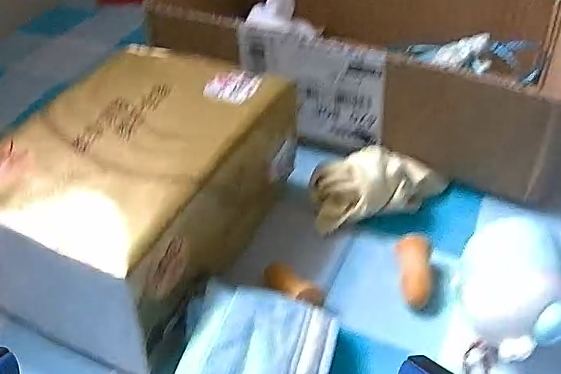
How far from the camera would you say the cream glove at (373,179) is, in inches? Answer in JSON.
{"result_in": 10.0}
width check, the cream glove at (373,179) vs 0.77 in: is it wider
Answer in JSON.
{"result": true}
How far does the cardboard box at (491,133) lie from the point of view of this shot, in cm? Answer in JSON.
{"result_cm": 25.3}
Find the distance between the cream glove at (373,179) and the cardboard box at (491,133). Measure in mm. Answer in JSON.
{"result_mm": 65}
